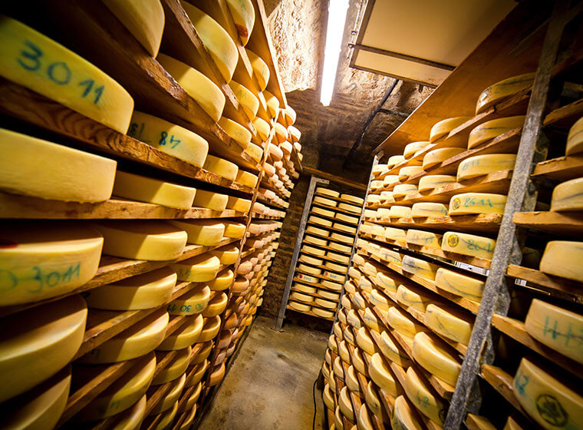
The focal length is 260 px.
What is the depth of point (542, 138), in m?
0.972
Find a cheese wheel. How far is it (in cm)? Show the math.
Position in the image: (134, 292)
Endpoints: (87, 302), (176, 282)
Apparent size = sqrt((176 - 87)^2 + (302 - 282)^2) = 91 px
Physical size: about 33.3 cm
Distance from the camera = focal length * physical size / apparent size = 260 * 33.3 / 91 = 95.1 cm
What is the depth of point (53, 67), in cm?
61.3
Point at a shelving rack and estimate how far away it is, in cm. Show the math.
Position in the image: (326, 260)
Endpoints: (280, 328), (329, 180)
Apparent size = sqrt((329 - 280)^2 + (328 - 180)^2) = 156 px
Physical size: about 224.2 cm
Distance from the camera = focal length * physical size / apparent size = 260 * 224.2 / 156 = 373.7 cm
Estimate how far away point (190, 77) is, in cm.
96.4
